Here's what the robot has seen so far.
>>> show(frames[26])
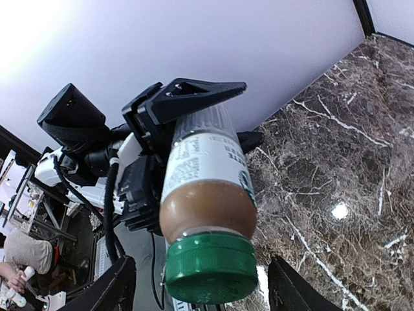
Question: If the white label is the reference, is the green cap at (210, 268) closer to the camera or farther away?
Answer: Closer

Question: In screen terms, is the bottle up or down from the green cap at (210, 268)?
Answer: Up

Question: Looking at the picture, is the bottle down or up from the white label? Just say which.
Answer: Down

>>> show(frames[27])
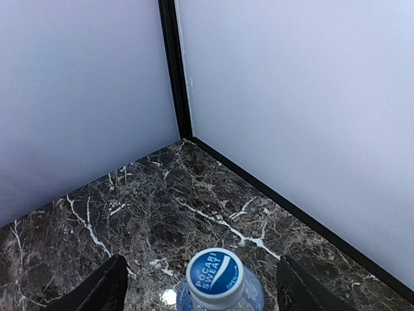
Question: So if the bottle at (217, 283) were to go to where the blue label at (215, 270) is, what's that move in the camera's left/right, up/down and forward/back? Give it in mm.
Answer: Left: 1mm, up: 4mm, forward: 6mm

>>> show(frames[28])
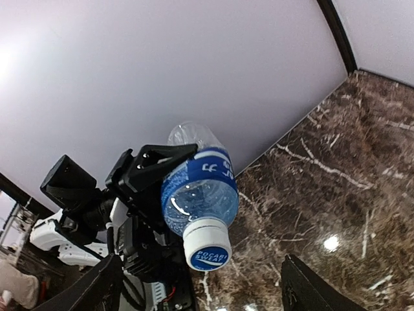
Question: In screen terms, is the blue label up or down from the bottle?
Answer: Down

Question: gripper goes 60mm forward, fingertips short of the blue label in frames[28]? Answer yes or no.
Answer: No

